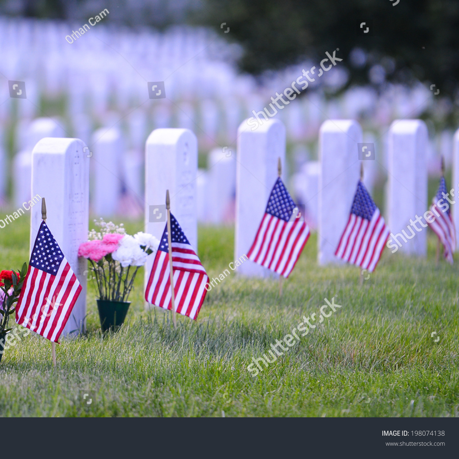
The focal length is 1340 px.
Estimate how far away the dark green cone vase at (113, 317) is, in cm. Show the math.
Endpoints: (96, 302), (130, 302)
True size ≈ 30.1 cm
Apparent size = 130 − 96 = 34 px
Depth = focal length × true size / apparent size = 1340 × 30.1 / 34 = 1186.3 cm
